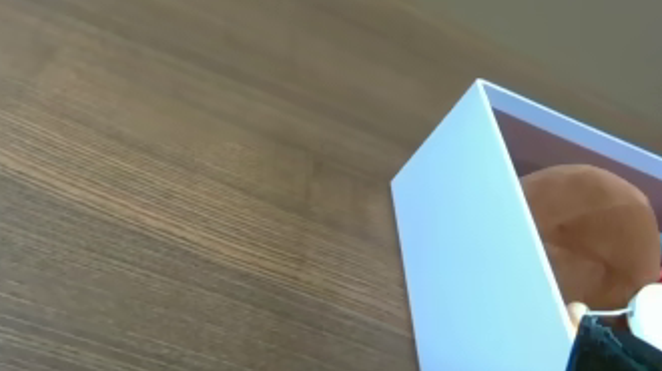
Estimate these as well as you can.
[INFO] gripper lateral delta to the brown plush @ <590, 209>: right: 16.8 centimetres
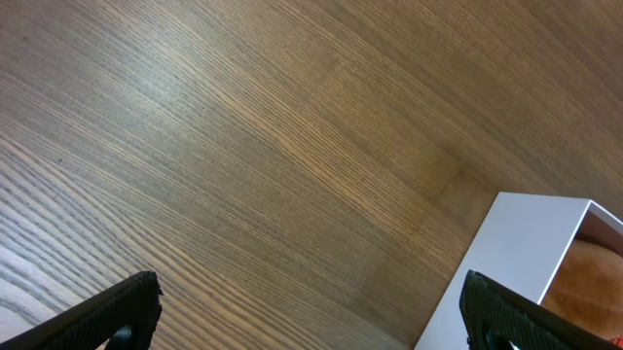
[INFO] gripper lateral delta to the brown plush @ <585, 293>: right: 22.9 centimetres
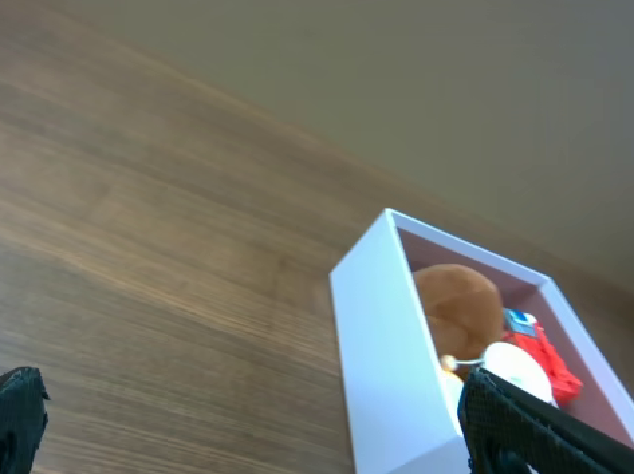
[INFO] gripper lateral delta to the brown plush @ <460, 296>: right: 16.0 centimetres
